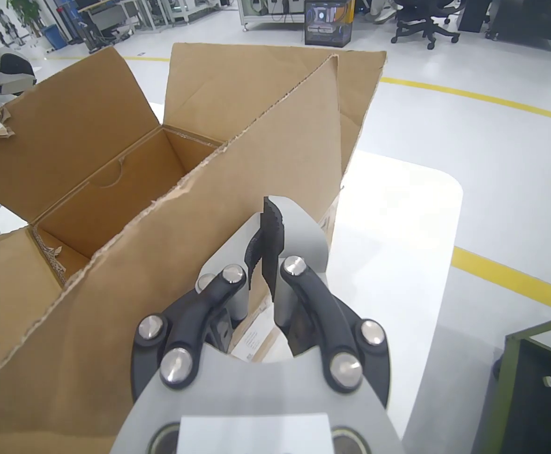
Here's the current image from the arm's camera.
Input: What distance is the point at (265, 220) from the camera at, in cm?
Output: Roughly 11 centimetres.
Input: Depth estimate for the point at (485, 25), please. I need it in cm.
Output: Roughly 225 centimetres.
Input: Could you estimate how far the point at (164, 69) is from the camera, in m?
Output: Roughly 2.62 metres.
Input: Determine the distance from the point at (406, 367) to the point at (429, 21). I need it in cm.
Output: Roughly 320 centimetres.
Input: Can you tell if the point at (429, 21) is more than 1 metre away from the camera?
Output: Yes.
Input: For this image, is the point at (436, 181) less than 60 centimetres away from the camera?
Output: Yes.
